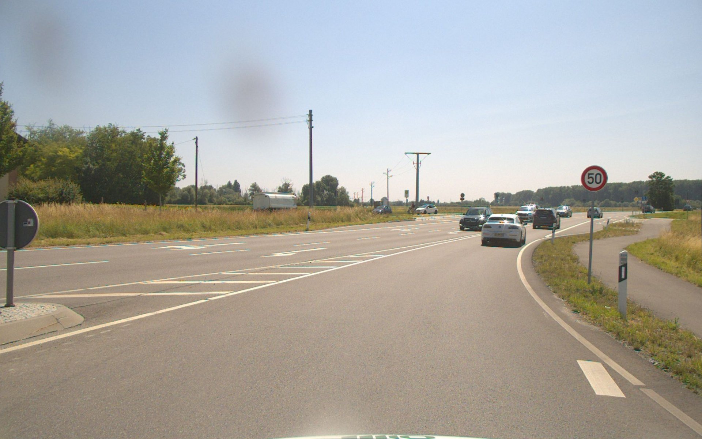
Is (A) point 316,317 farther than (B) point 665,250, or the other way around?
(B) point 665,250

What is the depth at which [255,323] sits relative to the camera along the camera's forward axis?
7826 mm

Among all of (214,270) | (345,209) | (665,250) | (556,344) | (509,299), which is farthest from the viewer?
(345,209)

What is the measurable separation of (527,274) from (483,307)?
6.00m

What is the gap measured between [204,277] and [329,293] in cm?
303

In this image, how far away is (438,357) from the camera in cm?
642

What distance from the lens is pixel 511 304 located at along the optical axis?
1032 centimetres

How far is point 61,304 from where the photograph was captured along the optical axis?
26.7 ft

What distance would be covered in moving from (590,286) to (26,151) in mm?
22612

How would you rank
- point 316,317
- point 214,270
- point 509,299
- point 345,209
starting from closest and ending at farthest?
1. point 316,317
2. point 509,299
3. point 214,270
4. point 345,209

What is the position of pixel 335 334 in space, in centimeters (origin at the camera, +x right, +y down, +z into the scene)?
(-26, 139, 729)

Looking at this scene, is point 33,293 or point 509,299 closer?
point 33,293

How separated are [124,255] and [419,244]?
13.3 metres

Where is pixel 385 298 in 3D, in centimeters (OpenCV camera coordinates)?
(51, 139, 1038)

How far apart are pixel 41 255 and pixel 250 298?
882 centimetres

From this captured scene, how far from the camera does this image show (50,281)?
10.8 metres

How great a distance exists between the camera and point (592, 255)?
2557cm

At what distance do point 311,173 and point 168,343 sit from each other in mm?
51480

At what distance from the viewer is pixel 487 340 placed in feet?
24.4

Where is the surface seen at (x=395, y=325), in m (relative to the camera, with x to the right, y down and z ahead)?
(0.53, 1.42, 8.05)

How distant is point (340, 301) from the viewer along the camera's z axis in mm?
9935

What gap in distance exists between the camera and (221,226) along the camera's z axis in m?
31.5
